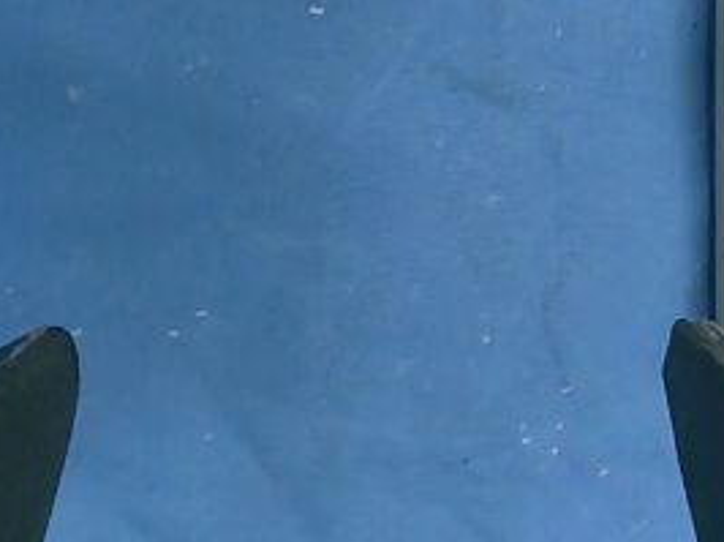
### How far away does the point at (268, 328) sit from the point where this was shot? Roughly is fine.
I'd estimate 23 centimeters.

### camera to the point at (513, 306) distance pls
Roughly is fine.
The point at (513, 306) sits about 24 centimeters away.

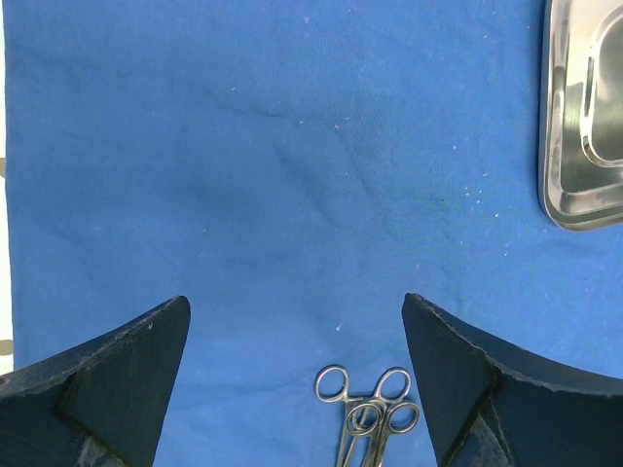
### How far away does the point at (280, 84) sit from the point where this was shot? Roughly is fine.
I'd estimate 19 centimeters.

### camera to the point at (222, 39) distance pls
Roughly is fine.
The point at (222, 39) sits about 18 centimeters away.

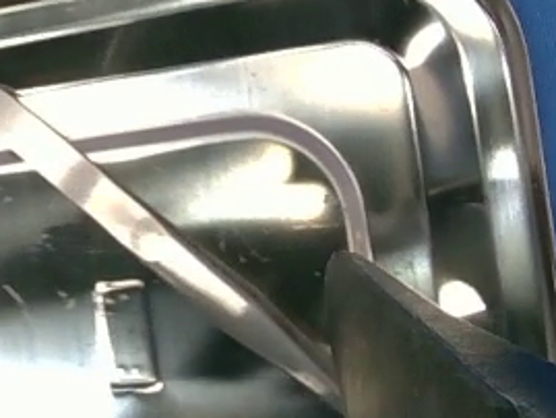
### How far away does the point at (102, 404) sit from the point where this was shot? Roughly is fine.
I'd estimate 19 centimeters.

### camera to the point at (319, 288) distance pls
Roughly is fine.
The point at (319, 288) sits about 19 centimeters away.

